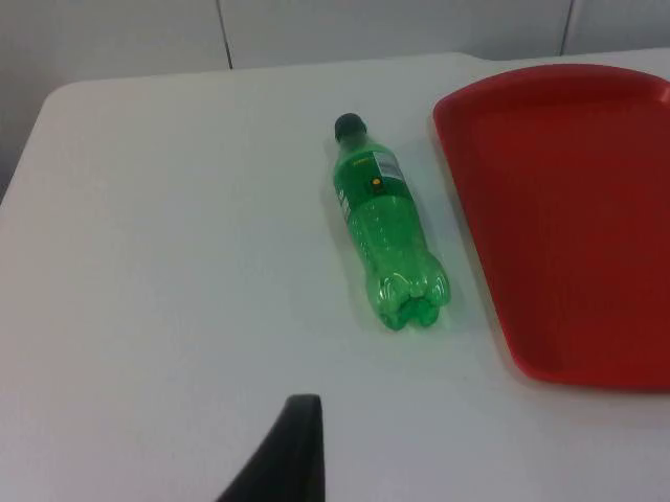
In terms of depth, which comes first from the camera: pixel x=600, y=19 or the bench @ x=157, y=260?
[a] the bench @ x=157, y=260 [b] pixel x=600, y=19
a

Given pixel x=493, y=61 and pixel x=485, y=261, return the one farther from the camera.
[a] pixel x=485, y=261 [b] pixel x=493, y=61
b

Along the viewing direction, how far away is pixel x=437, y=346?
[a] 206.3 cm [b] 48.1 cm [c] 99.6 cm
b

